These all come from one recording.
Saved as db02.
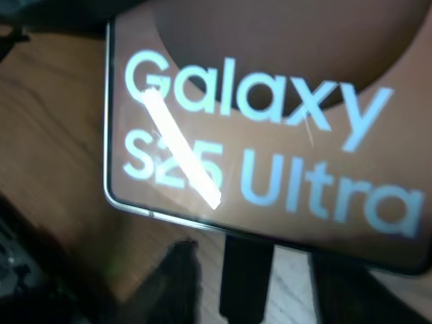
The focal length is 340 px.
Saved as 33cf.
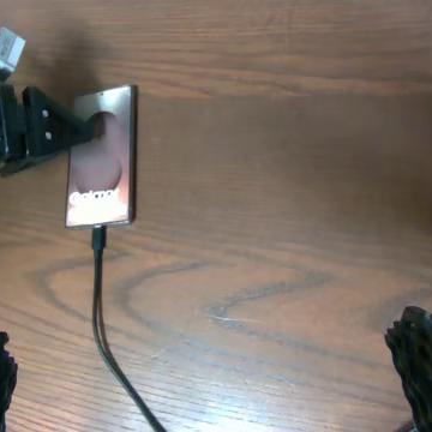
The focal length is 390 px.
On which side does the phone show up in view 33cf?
Left.
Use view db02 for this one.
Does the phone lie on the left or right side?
Right.
